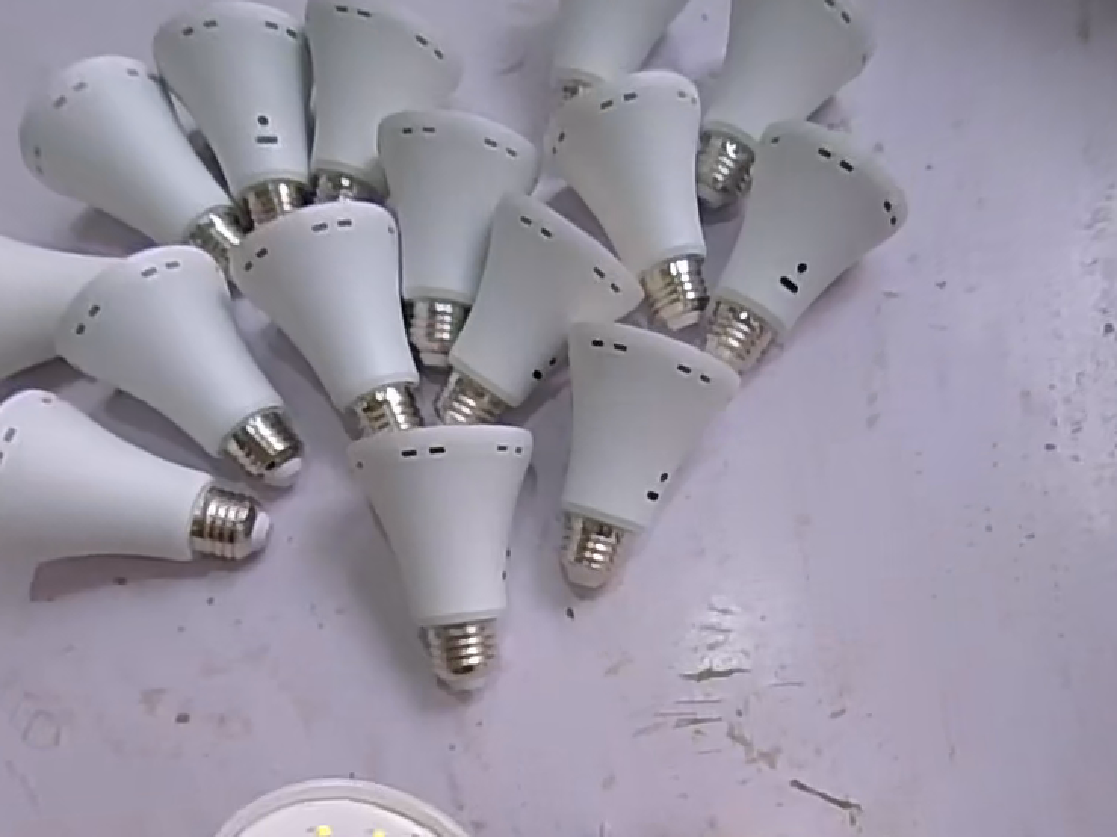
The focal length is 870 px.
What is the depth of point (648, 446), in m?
0.288
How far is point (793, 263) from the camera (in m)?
0.309
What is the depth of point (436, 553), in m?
0.280
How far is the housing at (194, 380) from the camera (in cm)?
33.6
